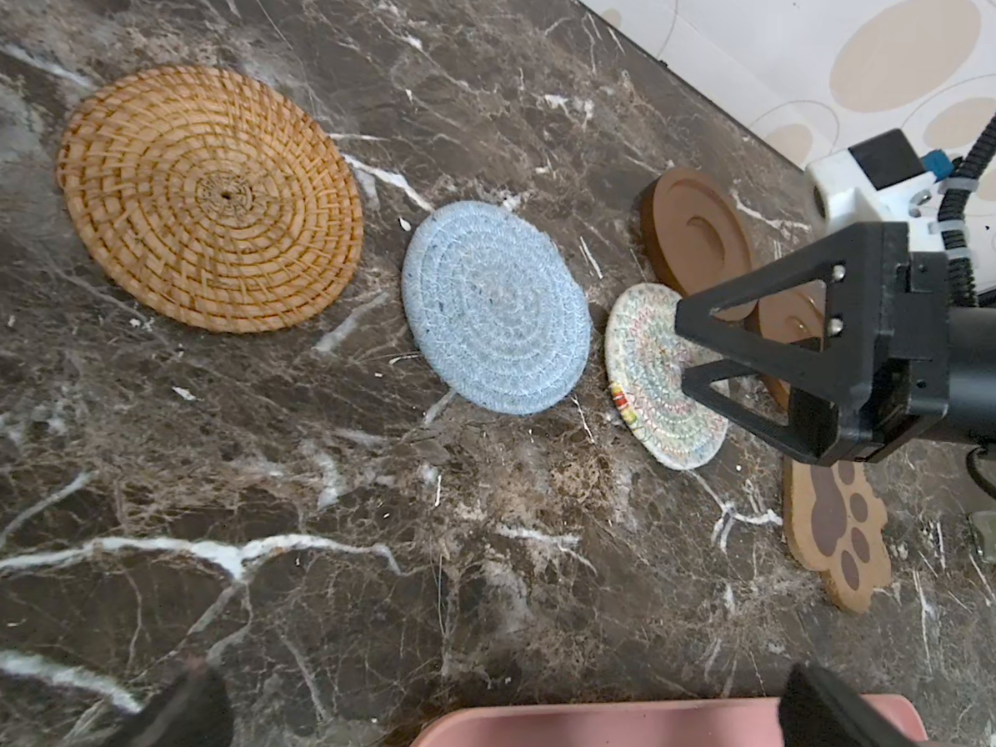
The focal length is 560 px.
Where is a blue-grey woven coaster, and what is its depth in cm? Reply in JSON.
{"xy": [494, 303], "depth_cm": 27.6}
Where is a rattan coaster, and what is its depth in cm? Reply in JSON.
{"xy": [206, 182], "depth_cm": 21.7}
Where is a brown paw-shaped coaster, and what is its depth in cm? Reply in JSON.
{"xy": [833, 504], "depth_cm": 39.7}
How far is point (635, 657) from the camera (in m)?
0.276
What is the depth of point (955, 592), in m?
0.475
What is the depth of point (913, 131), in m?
0.532
